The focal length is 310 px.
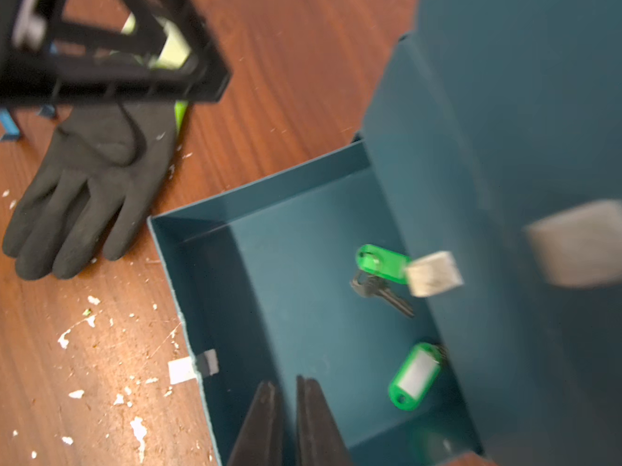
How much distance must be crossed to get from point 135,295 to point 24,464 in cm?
12.4

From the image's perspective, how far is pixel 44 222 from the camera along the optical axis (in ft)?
0.718

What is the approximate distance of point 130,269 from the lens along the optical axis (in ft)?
0.786

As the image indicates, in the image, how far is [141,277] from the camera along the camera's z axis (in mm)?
240

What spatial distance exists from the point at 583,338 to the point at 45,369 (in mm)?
303

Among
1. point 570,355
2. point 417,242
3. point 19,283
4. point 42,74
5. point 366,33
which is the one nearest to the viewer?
point 42,74

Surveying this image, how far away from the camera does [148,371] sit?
0.740 ft

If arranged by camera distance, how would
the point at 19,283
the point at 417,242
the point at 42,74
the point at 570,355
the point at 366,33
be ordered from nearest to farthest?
the point at 42,74, the point at 570,355, the point at 417,242, the point at 19,283, the point at 366,33

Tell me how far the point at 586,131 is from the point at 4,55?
14.1 centimetres

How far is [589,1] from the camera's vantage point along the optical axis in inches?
2.99

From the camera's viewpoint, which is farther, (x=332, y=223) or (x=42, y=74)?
(x=332, y=223)

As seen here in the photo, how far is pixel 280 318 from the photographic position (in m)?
0.251

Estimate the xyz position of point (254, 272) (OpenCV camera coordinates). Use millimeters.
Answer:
(-47, 30, 256)

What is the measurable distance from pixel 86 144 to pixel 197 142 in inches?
3.63

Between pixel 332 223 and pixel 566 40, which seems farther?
pixel 332 223

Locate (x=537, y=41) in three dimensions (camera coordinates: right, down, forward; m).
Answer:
(0.058, -0.047, 0.088)

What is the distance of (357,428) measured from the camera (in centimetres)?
24.2

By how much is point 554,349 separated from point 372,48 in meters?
0.310

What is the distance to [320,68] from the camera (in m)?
0.318

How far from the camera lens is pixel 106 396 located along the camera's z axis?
21.6cm

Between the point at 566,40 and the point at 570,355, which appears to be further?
the point at 570,355

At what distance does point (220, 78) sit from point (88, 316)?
0.681ft

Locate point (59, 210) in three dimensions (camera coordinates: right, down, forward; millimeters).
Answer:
(-199, -17, 224)
